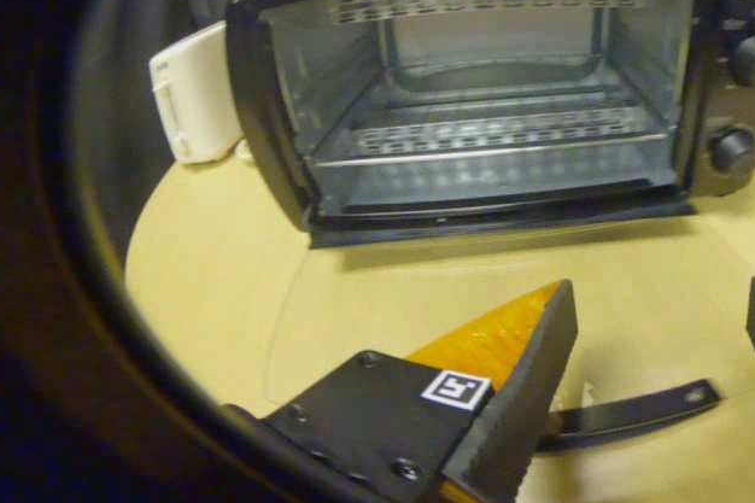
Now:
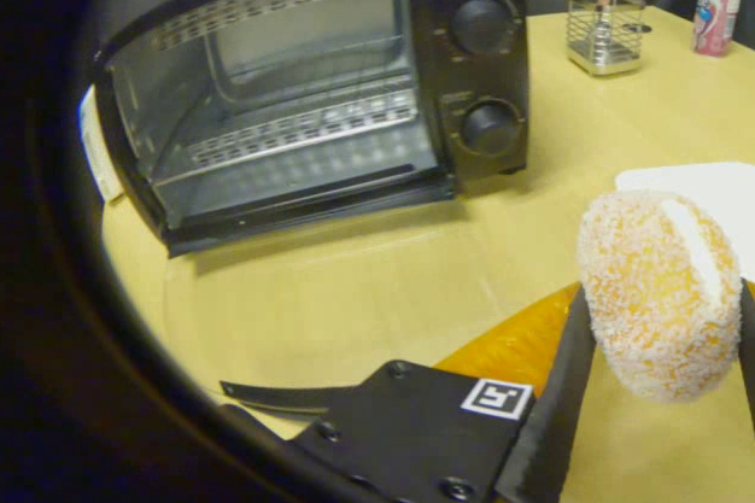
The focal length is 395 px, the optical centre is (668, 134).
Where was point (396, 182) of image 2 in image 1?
[623, 195]
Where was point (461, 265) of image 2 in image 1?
[696, 277]
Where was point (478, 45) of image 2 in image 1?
out of view
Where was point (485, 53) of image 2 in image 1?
out of view
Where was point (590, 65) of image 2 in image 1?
out of view
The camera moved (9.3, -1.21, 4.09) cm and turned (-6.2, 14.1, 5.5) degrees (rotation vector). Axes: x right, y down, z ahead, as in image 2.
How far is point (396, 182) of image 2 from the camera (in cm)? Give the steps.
In image 1: (623, 195)
Lens distortion: too large to triangulate
Depth: about 21.3 cm
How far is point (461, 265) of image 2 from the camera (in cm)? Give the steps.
In image 1: (696, 277)
Lens distortion: too large to triangulate
Depth: about 20.6 cm
